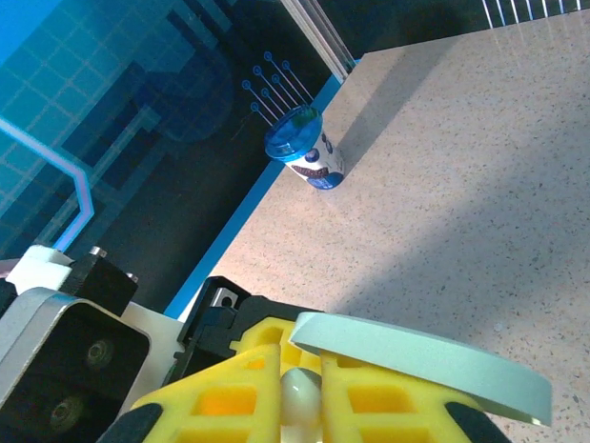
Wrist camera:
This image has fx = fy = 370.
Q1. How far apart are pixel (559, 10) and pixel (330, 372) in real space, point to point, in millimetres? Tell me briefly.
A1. As the crow flies, pixel (559, 10) to pixel (330, 372) is 610 mm.

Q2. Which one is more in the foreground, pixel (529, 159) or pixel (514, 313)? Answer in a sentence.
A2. Between pixel (529, 159) and pixel (514, 313), the one that comes first in depth is pixel (514, 313).

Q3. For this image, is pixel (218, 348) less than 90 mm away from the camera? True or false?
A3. false

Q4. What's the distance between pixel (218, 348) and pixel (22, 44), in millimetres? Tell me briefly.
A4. The estimated distance from pixel (22, 44) to pixel (218, 348) is 579 mm.

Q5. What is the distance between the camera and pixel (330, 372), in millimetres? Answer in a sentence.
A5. As far as I can tell, pixel (330, 372) is 74 mm from the camera.

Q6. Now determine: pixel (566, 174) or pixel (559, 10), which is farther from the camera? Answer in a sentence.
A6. Of the pair pixel (566, 174) and pixel (559, 10), the one farther out is pixel (559, 10).

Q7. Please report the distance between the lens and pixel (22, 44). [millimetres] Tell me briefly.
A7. The camera is separated from pixel (22, 44) by 508 mm.

